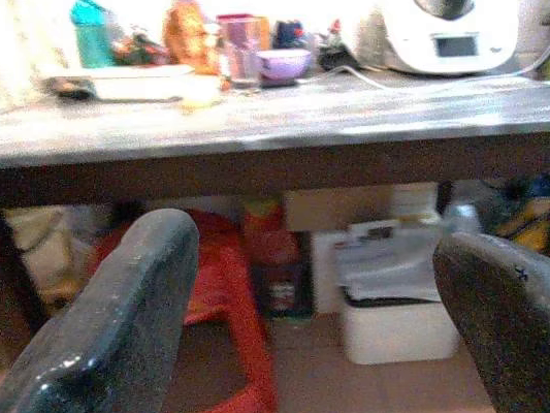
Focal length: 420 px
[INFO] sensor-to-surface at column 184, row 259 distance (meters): 0.092
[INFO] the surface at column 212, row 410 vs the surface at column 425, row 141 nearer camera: surface at column 425, row 141
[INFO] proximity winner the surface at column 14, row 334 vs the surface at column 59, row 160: surface at column 59, row 160
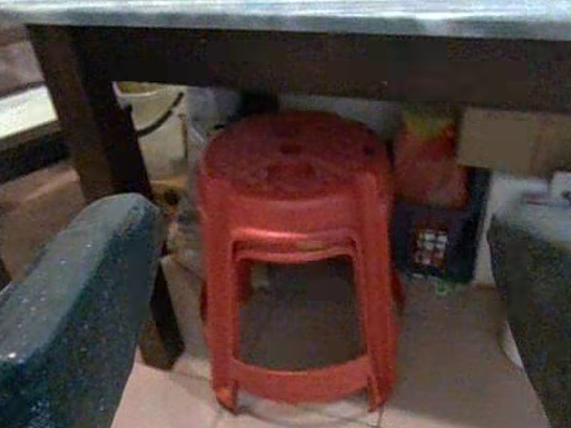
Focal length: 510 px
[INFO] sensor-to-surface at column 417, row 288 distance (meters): 1.141
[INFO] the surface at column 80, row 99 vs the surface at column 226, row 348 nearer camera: surface at column 80, row 99
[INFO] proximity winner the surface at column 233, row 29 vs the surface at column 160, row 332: surface at column 233, row 29
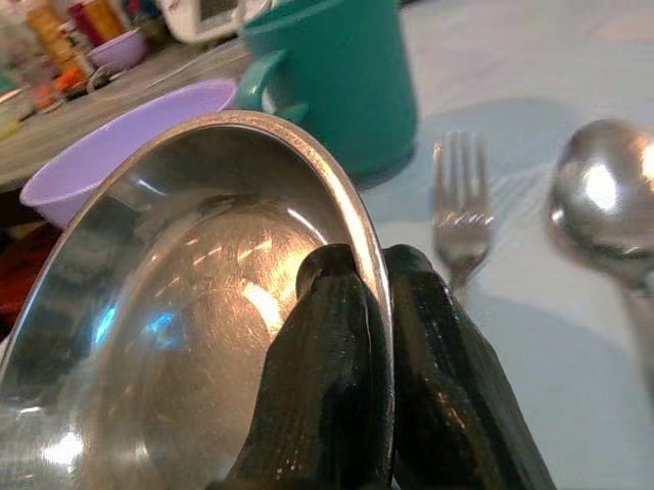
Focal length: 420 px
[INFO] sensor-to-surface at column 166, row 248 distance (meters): 0.172
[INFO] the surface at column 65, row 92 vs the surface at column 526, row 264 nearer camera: surface at column 526, row 264
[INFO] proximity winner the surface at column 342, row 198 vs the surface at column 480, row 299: surface at column 342, row 198
